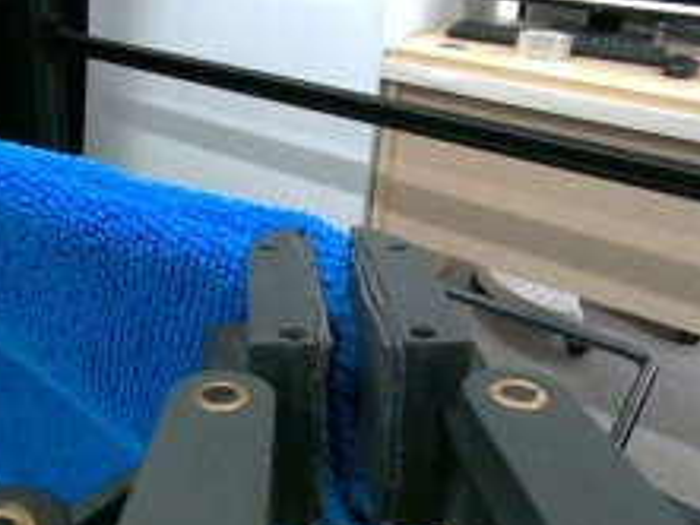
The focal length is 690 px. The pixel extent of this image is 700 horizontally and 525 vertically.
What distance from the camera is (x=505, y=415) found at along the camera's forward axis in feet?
0.226

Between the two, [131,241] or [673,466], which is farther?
[673,466]

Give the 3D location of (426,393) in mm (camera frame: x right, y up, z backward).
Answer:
(8, -14, -78)

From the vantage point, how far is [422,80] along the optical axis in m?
1.343

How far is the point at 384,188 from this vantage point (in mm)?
1542

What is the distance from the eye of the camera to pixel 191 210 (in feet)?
0.414

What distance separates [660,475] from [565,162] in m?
0.787

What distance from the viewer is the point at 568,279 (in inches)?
55.59

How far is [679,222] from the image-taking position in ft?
4.180

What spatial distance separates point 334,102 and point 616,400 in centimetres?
99.5

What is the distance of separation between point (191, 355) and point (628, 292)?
1.363 meters

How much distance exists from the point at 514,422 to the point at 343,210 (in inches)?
59.05

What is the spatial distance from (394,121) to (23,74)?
89.4cm

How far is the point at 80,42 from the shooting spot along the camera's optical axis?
4.547 ft

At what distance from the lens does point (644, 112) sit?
1.188 metres

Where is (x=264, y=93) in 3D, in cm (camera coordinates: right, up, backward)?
(-15.2, 29.9, -119.4)

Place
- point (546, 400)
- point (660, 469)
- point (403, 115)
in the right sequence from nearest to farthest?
point (546, 400) < point (403, 115) < point (660, 469)

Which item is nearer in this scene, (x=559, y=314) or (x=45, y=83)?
(x=45, y=83)

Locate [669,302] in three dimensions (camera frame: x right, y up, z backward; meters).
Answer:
(0.576, -0.070, -1.333)

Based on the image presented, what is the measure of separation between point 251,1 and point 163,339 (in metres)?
1.462

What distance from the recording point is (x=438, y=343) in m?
0.077

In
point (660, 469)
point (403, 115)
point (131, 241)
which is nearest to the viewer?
point (131, 241)
